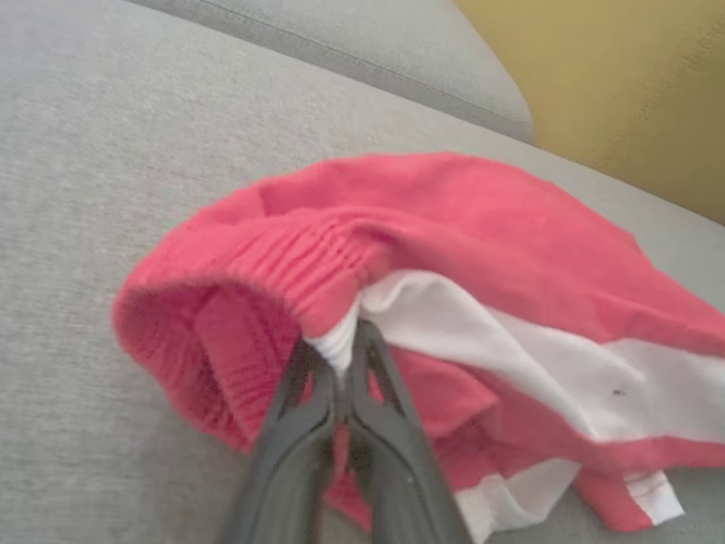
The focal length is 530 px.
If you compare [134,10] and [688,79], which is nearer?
[134,10]

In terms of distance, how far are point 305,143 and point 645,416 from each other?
0.20 metres

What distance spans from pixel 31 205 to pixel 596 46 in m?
0.72

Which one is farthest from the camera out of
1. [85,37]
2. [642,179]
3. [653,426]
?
[642,179]

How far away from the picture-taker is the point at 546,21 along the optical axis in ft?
2.59

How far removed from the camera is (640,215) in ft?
1.46

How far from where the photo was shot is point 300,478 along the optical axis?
2.71 inches

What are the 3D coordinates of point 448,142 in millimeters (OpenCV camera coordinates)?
(58, -87, 365)

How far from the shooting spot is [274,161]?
0.25 m

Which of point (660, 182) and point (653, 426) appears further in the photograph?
point (660, 182)

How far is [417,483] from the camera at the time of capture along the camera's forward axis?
68 millimetres

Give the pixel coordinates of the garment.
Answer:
(512,245)

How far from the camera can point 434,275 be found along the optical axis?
0.11 m

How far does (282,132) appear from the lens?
10.71 inches

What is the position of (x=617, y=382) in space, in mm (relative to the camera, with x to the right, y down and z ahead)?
(78, 34, 164)

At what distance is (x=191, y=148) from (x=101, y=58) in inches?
3.03

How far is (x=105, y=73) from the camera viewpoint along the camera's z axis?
0.24 m

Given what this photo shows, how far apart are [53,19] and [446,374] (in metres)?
0.28
